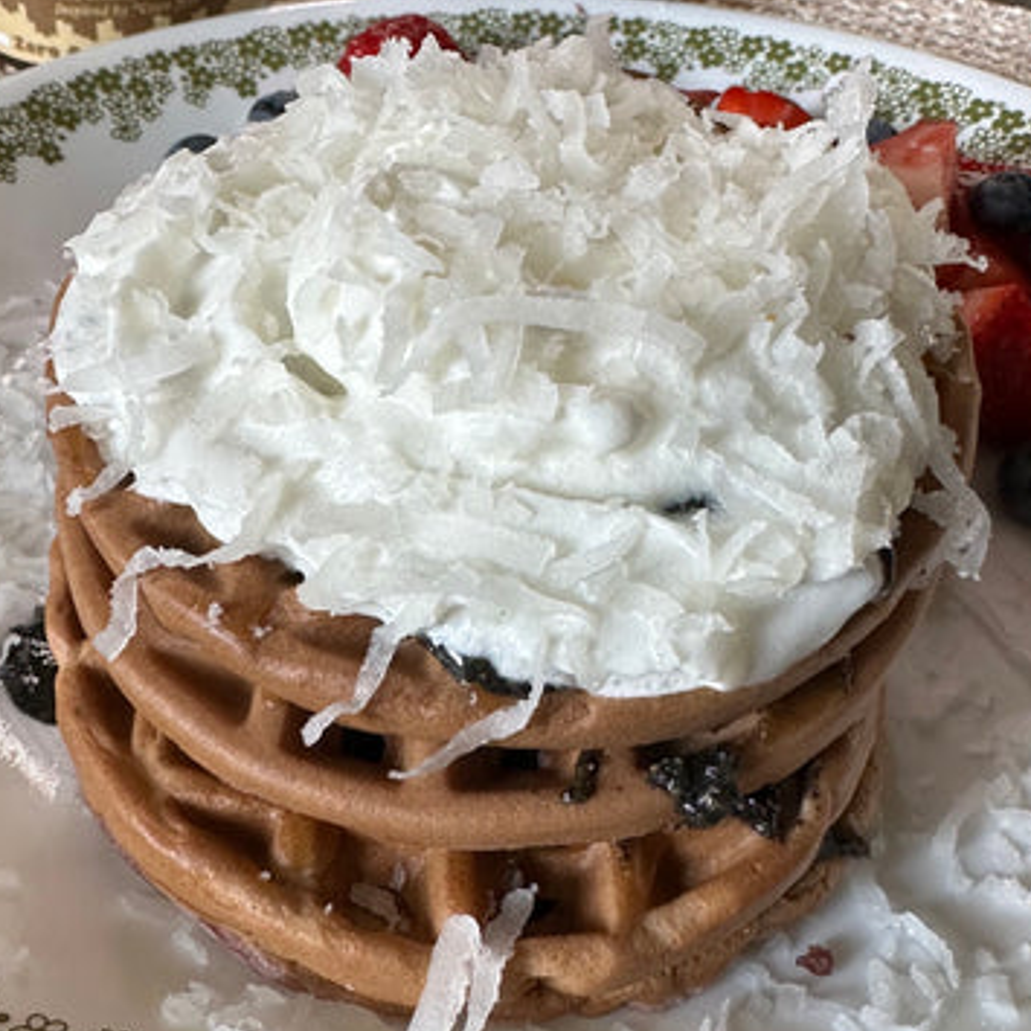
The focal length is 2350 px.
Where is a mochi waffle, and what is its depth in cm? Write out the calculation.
Position in the image: (483, 820)
Endpoints: (65, 724), (866, 829)
Size in the image = sqrt((866 - 65)**2 + (829 - 724)**2) = 808 px
True size ~ 11.5 cm
Distance = focal length * true size / size in the image = 2350 * 11.5 / 808 = 33.4 cm
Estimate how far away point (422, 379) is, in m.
0.32
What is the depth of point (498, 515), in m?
0.32
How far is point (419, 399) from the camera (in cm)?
32.2
